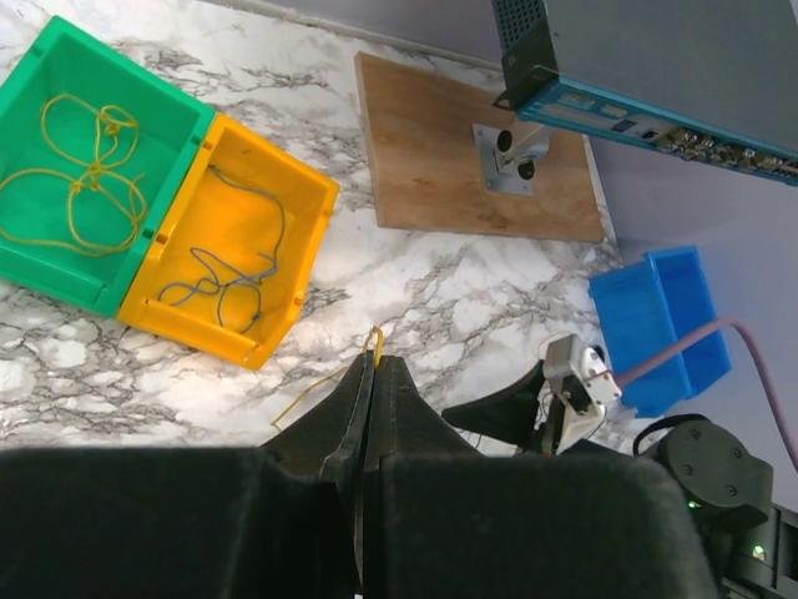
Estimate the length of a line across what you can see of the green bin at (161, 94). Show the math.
True size ≈ 18.3 cm
Edge pixels: (16, 283), (128, 59)
Size in pixels = √((128 - 16)² + (283 - 59)²) = 250 px
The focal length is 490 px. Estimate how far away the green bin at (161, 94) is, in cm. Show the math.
Depth = focal length · true size / size in pixels = 490 · 18.3 / 250 = 35.9 cm
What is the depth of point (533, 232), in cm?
70.8
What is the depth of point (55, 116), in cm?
39.0
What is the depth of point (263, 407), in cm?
45.0
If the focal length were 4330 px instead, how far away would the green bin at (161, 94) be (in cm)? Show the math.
Depth = focal length · true size / size in pixels = 4330 · 18.3 / 250 = 317.0 cm
